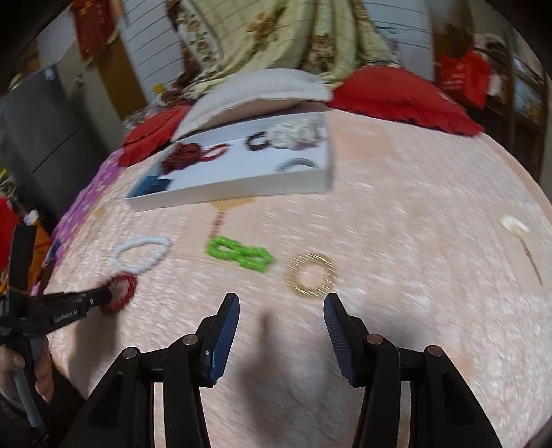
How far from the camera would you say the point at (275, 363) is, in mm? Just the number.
134
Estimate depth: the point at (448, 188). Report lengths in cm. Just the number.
19.6
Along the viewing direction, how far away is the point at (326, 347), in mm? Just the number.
134
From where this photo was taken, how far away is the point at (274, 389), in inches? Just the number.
4.8
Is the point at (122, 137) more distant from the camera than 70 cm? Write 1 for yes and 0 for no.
1
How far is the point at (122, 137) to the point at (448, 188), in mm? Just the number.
1968
